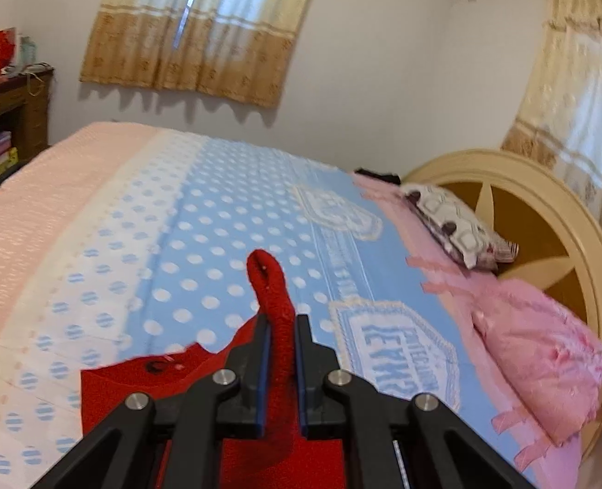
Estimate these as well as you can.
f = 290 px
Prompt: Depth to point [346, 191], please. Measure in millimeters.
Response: ~1143 millimeters

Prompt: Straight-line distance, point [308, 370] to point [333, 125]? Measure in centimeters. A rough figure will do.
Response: ~220 centimeters

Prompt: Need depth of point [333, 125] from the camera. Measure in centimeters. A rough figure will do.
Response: ~204 centimeters

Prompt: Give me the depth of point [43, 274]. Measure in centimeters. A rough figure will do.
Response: ~34 centimeters

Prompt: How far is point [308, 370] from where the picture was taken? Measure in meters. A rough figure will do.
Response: ~0.08 meters

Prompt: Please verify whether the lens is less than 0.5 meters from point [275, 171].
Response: no

